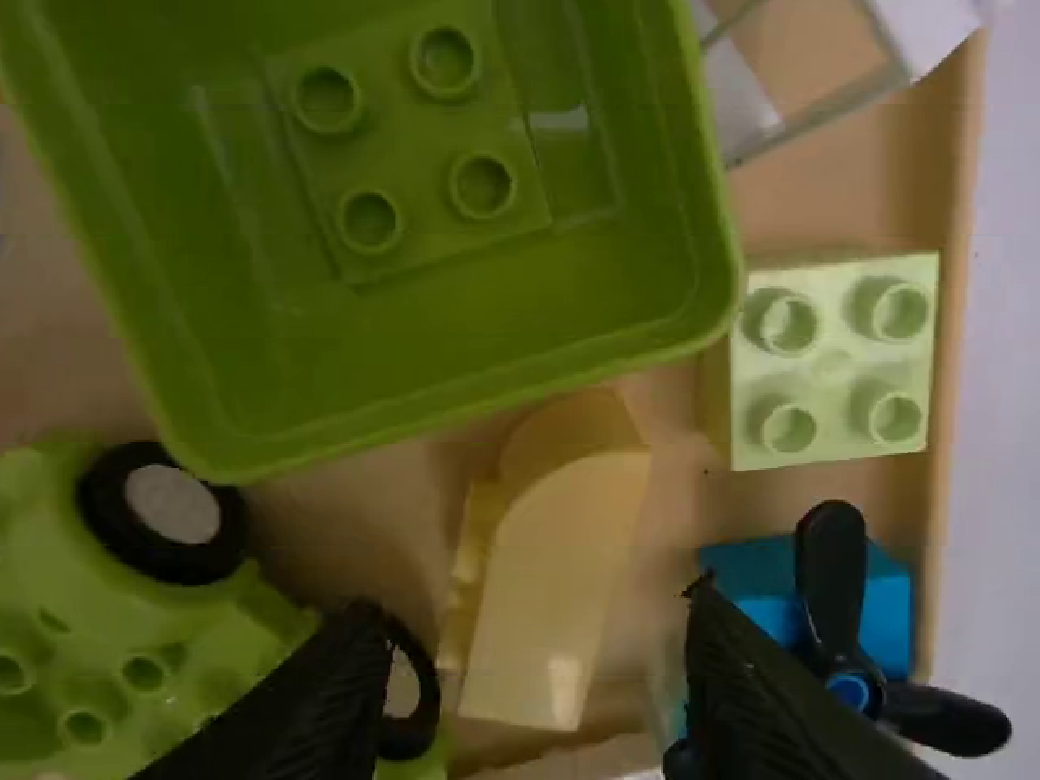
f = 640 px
Sweeping your eyes left to right across the picture, which one do you see second, the pale yellow curved block near column 556, row 587 or the black propeller? -> The black propeller.
Seen from the camera, does reaching the light green brick near column 836, row 358 from its right put the hand between the pale yellow curved block near column 556, row 587 and the light green brick near column 836, row 358? -> No.
If the image were rotated a full 360 degrees, which side would the black propeller be on, right or left? -> Right.
